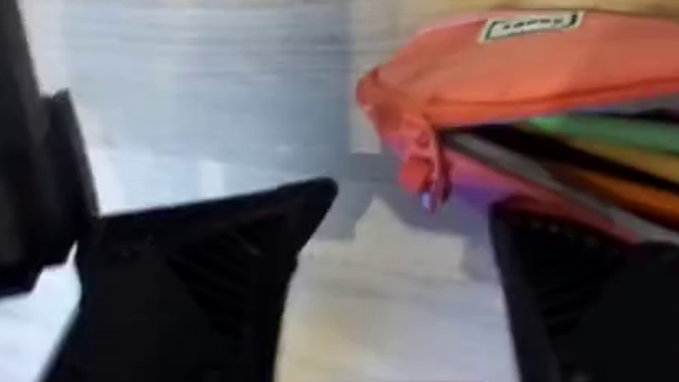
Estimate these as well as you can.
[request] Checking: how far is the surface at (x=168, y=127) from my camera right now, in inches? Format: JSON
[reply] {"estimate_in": 13.9}
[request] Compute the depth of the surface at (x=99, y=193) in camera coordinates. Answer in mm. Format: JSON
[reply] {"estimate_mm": 388}
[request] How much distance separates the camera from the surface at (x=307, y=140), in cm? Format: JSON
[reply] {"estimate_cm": 31.8}
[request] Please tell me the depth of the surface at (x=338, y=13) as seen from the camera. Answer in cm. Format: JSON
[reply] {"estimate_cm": 29.1}
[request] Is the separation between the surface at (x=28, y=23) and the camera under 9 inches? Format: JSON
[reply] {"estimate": false}
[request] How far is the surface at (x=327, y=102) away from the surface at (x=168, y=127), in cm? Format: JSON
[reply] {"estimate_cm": 10.2}
